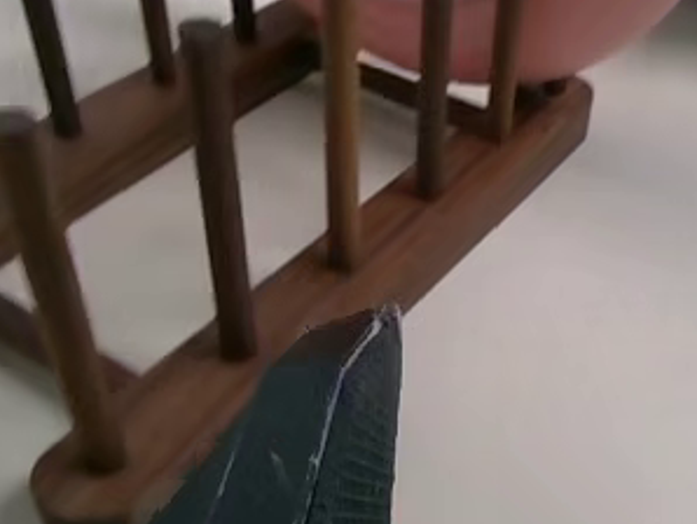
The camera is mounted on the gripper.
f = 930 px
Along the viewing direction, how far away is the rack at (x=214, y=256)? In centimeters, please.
19 centimetres.
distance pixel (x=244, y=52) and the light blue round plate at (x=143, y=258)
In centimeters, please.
Not in frame.
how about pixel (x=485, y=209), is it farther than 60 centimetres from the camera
No.
